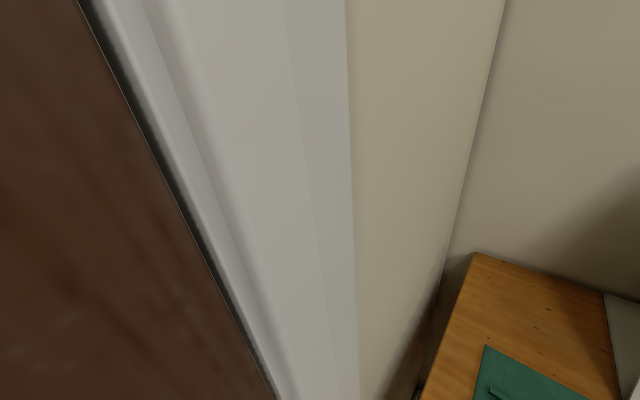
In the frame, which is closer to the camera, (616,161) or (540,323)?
(616,161)

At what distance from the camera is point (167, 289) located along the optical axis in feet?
0.214

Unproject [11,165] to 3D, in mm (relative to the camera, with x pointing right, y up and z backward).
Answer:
(-52, 6, -39)

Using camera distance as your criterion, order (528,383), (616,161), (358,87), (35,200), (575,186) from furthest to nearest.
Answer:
(575,186), (616,161), (528,383), (358,87), (35,200)

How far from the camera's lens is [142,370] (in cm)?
6.6

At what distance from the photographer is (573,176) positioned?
0.346 metres

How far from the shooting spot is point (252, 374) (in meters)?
0.104

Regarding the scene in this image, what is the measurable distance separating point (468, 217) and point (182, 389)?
1.735 ft

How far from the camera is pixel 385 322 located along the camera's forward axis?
10.27 inches

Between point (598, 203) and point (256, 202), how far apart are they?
0.511m

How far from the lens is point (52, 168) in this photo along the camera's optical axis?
0.043m

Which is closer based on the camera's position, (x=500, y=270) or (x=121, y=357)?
(x=121, y=357)

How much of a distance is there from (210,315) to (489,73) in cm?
46.7

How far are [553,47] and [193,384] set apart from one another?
49.1cm

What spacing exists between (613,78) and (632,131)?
0.237 feet

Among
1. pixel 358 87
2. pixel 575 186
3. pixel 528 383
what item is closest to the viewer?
pixel 358 87

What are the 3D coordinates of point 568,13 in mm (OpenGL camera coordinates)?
(304, 228, -284)

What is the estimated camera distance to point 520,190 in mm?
396

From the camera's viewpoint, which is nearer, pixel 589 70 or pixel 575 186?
pixel 589 70

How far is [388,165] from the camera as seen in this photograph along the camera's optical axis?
0.509 feet

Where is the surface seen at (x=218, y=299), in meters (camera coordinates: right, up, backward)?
(-0.035, -0.034, -0.079)

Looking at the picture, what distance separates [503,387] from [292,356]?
34.9cm

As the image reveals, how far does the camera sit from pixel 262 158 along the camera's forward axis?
2.43 inches
